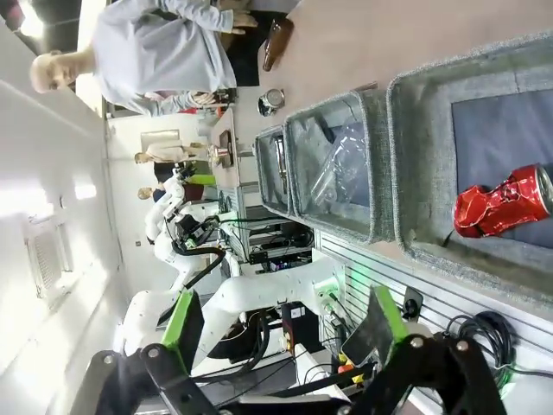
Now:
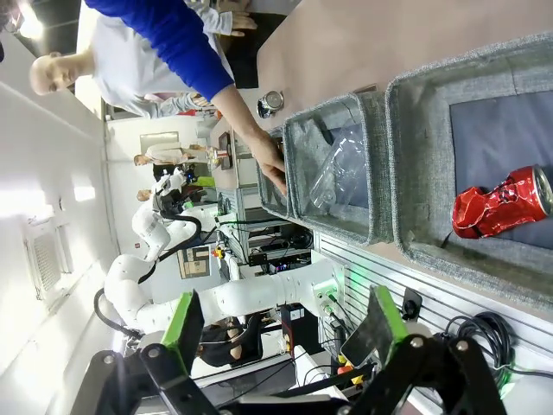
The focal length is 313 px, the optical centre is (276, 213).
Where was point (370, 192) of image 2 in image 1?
[371, 190]
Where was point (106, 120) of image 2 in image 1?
[107, 118]
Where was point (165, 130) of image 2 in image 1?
[166, 128]
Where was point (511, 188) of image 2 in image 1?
[513, 186]
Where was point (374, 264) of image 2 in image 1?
[375, 262]
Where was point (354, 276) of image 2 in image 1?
[355, 274]
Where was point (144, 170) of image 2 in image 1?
[145, 168]
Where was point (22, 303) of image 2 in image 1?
[23, 301]
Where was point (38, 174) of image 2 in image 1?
[39, 172]
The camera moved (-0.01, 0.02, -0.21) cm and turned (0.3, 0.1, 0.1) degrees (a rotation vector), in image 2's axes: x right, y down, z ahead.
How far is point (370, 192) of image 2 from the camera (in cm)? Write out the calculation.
In image 1: (371, 190)
Lens distortion: small
With the camera's turn undone = (371, 190) rotated by (-0.3, -0.1, -0.1) degrees = (370, 191)
Shift in y = 191 - 192 = -1 px, too small to triangulate
Estimated depth: about 40.1 cm
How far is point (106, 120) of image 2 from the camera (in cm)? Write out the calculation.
In image 1: (107, 118)
Lens distortion: too large to triangulate
Estimated depth: about 489.1 cm
